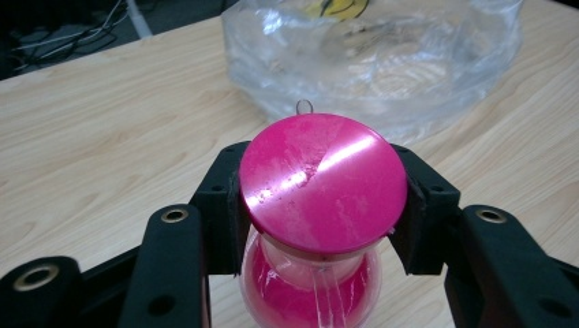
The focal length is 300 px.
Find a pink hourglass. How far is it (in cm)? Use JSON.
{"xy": [322, 174], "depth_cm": 8.0}
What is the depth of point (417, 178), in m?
0.083
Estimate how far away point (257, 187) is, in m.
0.078
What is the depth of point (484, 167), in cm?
27.5
